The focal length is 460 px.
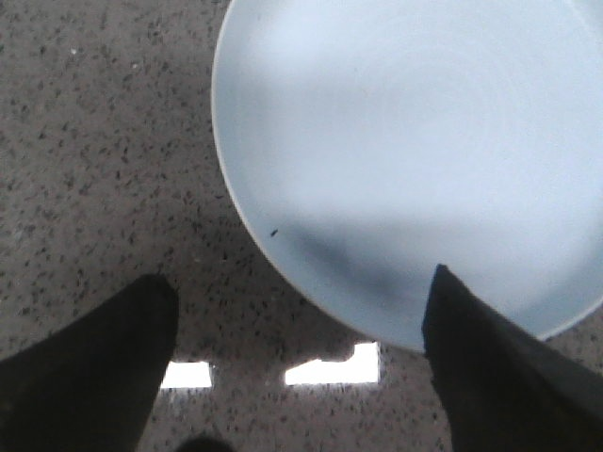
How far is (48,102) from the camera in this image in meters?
0.184

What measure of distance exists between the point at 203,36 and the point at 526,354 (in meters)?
0.169

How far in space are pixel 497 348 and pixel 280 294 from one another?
0.111 metres

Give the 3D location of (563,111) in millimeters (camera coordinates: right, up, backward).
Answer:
(114, 41, -204)

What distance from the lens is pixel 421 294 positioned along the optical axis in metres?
0.189

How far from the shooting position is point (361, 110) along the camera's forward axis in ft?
0.639

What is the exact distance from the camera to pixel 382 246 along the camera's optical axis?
190 mm

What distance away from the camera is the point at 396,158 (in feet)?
0.637

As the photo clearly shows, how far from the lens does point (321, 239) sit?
0.187 metres

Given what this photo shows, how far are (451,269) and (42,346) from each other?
6.12 inches

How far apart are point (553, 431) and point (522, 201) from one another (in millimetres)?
147

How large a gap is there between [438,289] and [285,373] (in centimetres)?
9.5

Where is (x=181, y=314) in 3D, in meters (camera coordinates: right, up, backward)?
(-0.047, -0.042, -0.179)

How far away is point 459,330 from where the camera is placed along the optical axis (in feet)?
0.313

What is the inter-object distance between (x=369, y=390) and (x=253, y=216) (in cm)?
8.3

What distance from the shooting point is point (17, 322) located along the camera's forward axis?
17.3cm

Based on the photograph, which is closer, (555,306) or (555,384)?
(555,384)

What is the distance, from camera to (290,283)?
6.55 inches

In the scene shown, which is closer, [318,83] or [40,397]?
[40,397]

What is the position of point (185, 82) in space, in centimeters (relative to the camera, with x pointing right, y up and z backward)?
(-4.8, 5.0, -19.0)

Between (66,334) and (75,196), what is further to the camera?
(75,196)
